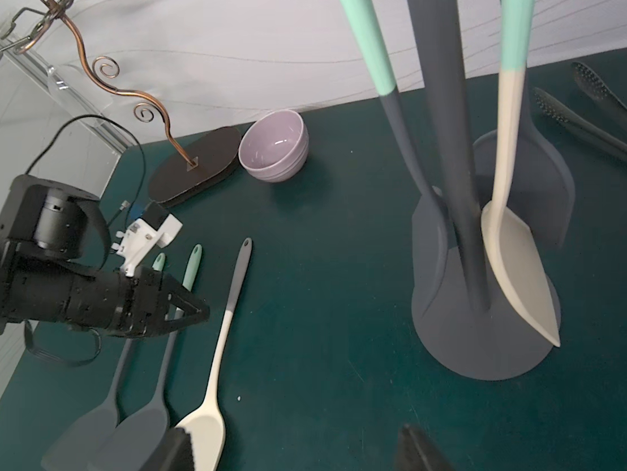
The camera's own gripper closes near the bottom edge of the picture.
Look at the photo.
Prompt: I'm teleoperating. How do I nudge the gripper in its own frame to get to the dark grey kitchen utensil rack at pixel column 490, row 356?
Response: right 19.8 cm, down 18.4 cm and forward 22.6 cm

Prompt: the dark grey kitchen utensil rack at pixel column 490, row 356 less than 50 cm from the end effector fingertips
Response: yes

